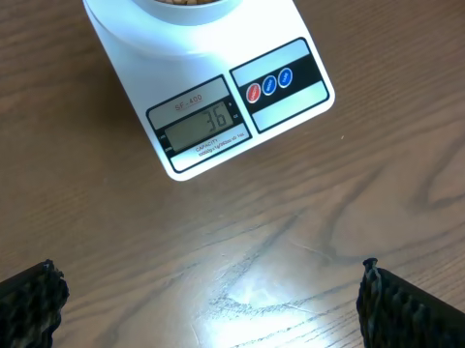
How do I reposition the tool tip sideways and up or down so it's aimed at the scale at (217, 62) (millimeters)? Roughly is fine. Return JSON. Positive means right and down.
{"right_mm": 2, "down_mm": -43}
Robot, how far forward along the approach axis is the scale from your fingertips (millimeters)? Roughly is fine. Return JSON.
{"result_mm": 189}
